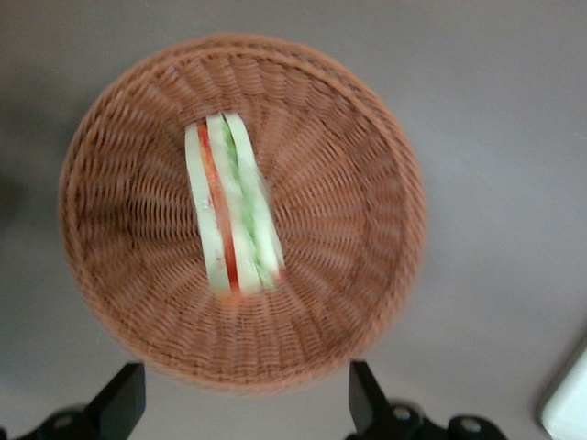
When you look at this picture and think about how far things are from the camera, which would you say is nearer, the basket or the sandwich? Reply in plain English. The sandwich is nearer the lens.
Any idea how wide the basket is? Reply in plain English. About 28.7 cm, judging by the image.
